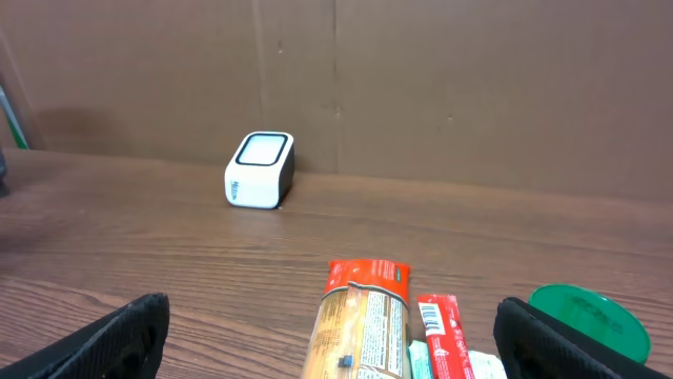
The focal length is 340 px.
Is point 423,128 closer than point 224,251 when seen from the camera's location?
No

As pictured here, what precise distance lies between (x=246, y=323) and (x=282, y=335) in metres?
0.039

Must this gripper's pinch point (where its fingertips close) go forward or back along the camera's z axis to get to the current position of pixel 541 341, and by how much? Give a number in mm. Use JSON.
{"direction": "back", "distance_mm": 21}

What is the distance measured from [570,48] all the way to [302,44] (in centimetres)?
40.5

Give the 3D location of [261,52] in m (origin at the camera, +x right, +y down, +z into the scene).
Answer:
(-0.128, -0.240, 0.603)

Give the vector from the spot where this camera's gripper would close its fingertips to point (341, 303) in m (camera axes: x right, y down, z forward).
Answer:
(0.007, 0.067, 0.206)

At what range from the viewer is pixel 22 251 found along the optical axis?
17.42 inches

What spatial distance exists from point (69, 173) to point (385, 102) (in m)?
0.646

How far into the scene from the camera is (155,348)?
8.9 centimetres

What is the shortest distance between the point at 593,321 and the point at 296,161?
0.532 m

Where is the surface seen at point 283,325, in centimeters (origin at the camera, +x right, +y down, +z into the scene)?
(-4.8, 13.1, 32.3)

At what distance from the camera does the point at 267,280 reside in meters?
0.383

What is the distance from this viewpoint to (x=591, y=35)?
46.8cm

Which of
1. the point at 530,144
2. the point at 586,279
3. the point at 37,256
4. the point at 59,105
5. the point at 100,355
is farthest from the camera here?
the point at 59,105

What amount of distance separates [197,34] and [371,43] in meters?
0.323

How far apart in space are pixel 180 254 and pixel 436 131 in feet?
1.434

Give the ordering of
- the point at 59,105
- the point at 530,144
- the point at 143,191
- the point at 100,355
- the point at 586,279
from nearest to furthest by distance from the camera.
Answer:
the point at 100,355, the point at 586,279, the point at 530,144, the point at 143,191, the point at 59,105

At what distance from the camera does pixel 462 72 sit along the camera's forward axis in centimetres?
53.1

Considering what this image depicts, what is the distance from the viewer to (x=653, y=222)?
475mm

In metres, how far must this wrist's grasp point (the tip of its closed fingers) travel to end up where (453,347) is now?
0.197

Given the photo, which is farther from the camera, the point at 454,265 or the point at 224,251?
the point at 224,251

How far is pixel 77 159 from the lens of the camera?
760mm

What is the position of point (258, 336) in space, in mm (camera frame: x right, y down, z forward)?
(-69, 136, 312)

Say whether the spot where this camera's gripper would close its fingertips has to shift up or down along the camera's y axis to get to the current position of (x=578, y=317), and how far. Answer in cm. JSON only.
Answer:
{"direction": "down", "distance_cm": 5.3}

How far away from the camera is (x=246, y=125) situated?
67.2 cm

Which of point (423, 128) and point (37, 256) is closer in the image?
point (37, 256)

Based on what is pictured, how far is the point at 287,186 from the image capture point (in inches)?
22.61
